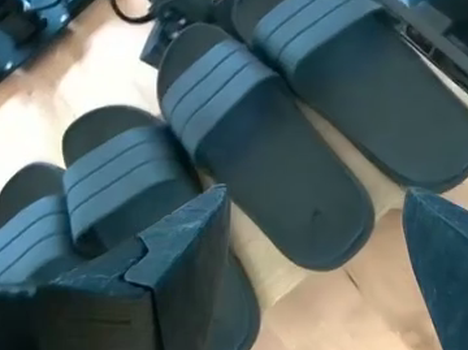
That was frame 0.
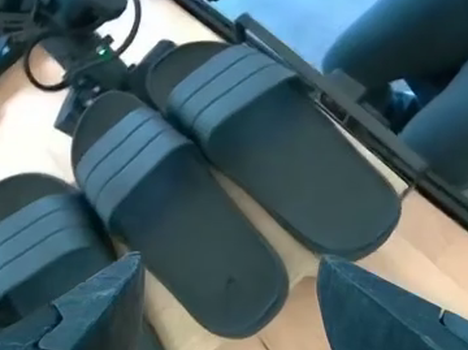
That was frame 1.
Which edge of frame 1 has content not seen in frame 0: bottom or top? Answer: top
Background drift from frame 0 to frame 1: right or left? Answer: left
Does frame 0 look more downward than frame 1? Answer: yes
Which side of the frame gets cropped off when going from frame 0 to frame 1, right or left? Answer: left
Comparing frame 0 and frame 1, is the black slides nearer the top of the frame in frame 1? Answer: no
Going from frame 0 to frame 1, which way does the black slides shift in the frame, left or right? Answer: left
